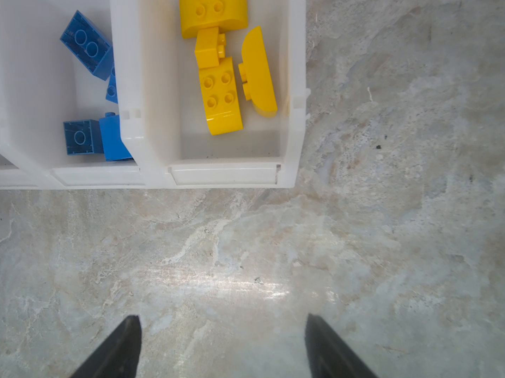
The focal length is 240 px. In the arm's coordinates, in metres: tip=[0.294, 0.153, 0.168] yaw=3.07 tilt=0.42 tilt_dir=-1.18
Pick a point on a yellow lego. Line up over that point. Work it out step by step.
Yellow lego: pixel (211, 42)
Spot straight below the gripper: (251, 230)
Offset right in the picture ≈ -0.034 m
Offset up in the picture ≈ 0.163 m
Picture right, in the arm's axes = (cos(yaw), sin(yaw)) = (cos(3.07), sin(3.07)) = (-0.997, 0.072)
Picture up, in the arm's axes = (-sin(yaw), cos(yaw)) = (-0.072, -0.997)
Move = offset right × picture right + offset up × picture up = -0.034 × (-0.997, 0.072) + 0.163 × (-0.072, -0.997) = (0.022, -0.165) m
Goal = tip + move = (0.294, 0.153) + (0.022, -0.165) = (0.316, -0.012) m
Distance to move = √(0.022² + (-0.165)²) = 0.166 m
Lined up to begin with (within 0.02 m)? 0.166 ≥ 0.02, so no
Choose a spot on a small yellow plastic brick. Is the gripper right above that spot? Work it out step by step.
Small yellow plastic brick: pixel (213, 4)
Spot straight below the gripper: (251, 230)
Offset right in the picture ≈ -0.031 m
Offset up in the picture ≈ 0.191 m
Picture right, in the arm's axes = (cos(yaw), sin(yaw)) = (cos(3.07), sin(3.07)) = (-0.997, 0.072)
Picture up, in the arm's axes = (-sin(yaw), cos(yaw)) = (-0.072, -0.997)
Move = offset right × picture right + offset up × picture up = -0.031 × (-0.997, 0.072) + 0.191 × (-0.072, -0.997) = (0.017, -0.193) m
Goal = tip + move = (0.294, 0.153) + (0.017, -0.193) = (0.311, -0.040) m
Distance to move = √(0.017² + (-0.193)²) = 0.194 m
Lined up (within 0.02 m)? 0.194 ≥ 0.02, so no
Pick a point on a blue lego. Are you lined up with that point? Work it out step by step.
Blue lego: pixel (82, 37)
Spot straight below the gripper: (251, 230)
Offset right in the picture ≈ -0.163 m
Offset up in the picture ≈ 0.180 m
Picture right, in the arm's axes = (cos(yaw), sin(yaw)) = (cos(3.07), sin(3.07)) = (-0.997, 0.072)
Picture up, in the arm's axes = (-sin(yaw), cos(yaw)) = (-0.072, -0.997)
Move = offset right × picture right + offset up × picture up = -0.163 × (-0.997, 0.072) + 0.180 × (-0.072, -0.997) = (0.150, -0.191) m
Goal = tip + move = (0.294, 0.153) + (0.150, -0.191) = (0.444, -0.038) m
Distance to move = √(0.150² + (-0.191)²) = 0.243 m
Lined up (within 0.02 m)? 0.243 ≥ 0.02, so no
